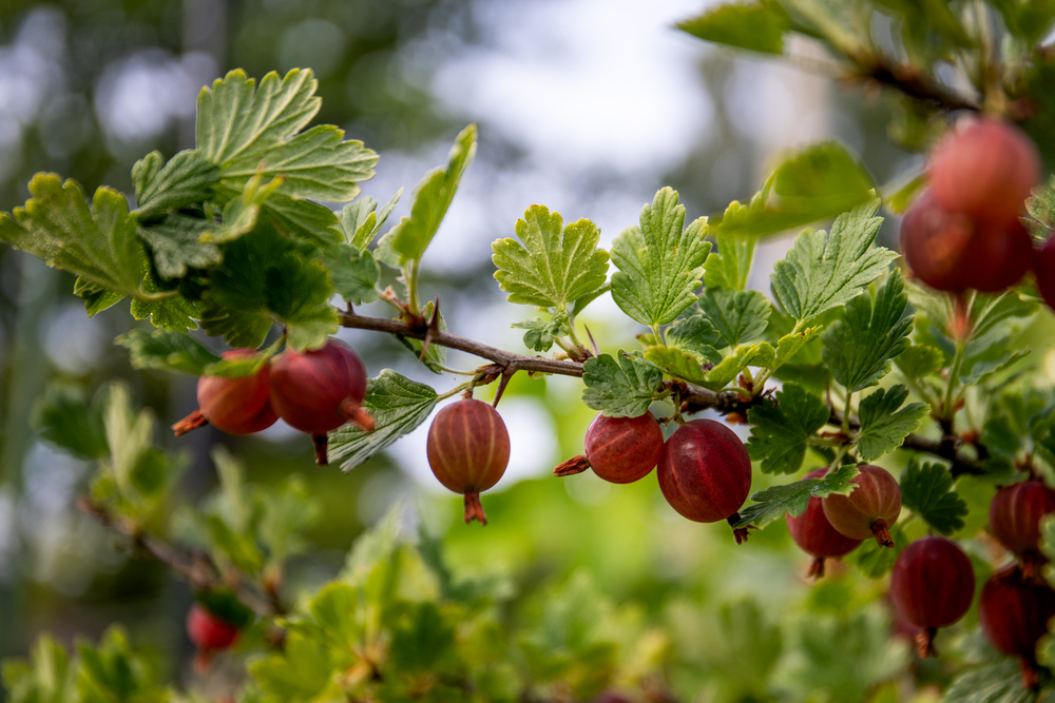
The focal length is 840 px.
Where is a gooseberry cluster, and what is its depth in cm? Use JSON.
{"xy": [286, 394], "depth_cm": 15.0}
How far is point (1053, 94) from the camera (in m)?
0.242
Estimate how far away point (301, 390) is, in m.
0.149
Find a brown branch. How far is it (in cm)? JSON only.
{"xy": [686, 390], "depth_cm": 17.2}
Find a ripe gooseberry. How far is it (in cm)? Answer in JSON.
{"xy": [468, 451], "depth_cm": 16.4}
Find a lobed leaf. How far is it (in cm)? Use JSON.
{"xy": [659, 261], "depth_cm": 17.1}
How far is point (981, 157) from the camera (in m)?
0.112
